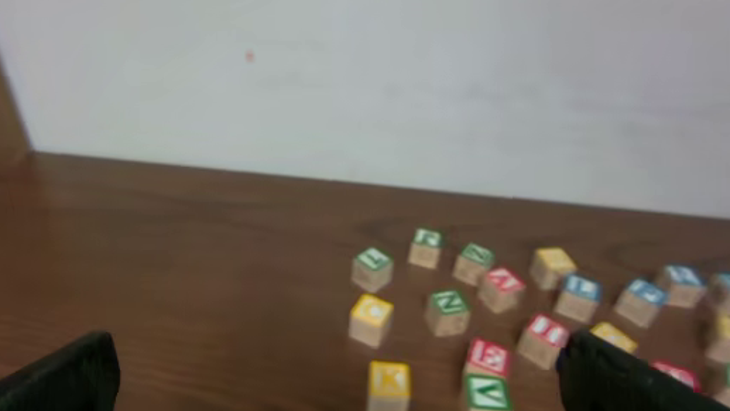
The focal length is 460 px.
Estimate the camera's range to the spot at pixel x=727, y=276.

approx. 50 centimetres

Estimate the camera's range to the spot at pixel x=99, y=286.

approx. 45 centimetres

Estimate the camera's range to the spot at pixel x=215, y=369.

approx. 39 centimetres

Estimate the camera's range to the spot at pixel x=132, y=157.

approx. 66 centimetres

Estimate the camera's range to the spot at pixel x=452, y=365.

approx. 41 centimetres

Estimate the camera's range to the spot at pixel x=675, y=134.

approx. 58 centimetres

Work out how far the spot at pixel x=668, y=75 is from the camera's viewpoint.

approx. 54 centimetres

